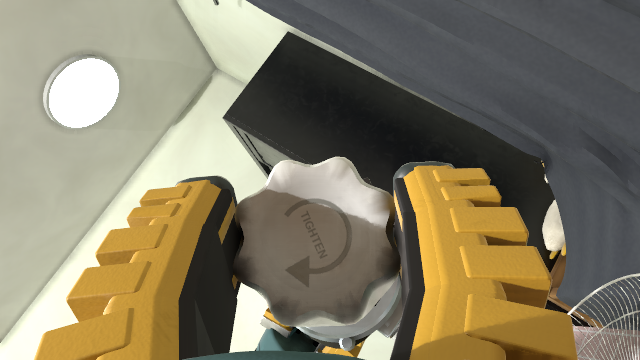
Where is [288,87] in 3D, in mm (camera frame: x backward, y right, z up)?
(-1428, -113, 333)

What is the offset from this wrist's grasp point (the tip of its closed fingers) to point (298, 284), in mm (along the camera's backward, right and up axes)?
(7, -5, -13)

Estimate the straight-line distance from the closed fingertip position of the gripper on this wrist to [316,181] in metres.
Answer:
0.015

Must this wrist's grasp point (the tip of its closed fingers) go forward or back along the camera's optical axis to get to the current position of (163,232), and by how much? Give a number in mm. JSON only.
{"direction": "back", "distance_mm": 22}

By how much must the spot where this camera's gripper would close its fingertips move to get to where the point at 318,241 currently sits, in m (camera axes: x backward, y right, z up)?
(0.004, 0.001, -0.002)

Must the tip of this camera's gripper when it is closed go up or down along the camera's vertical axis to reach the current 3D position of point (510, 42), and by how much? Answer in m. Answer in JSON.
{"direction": "up", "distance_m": 0.286}

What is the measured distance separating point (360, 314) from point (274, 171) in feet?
0.157

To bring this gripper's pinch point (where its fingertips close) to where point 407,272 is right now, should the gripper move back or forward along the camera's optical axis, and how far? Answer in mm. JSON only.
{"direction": "back", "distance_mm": 36}

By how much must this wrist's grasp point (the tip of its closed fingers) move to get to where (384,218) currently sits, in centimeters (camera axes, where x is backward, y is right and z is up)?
(0.5, 2.0, 0.5)

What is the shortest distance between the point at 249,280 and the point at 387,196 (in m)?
0.046

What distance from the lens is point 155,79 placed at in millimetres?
2030

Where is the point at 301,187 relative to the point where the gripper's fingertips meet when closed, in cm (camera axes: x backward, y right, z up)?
(-0.1, -0.4, 1.3)

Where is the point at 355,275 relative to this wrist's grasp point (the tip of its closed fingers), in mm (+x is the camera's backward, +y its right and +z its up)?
(9, 11, -11)

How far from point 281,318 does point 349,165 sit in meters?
0.047

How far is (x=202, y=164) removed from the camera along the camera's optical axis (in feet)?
7.350

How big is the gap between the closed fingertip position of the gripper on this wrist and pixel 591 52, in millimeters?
741

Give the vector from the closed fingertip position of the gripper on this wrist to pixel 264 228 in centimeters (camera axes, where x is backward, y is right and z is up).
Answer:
(0.2, -1.5, 0.2)

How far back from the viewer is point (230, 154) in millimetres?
2242

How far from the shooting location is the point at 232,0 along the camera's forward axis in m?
1.560

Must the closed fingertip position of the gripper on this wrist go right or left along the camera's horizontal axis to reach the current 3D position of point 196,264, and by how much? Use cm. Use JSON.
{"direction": "left", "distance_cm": 2.6}
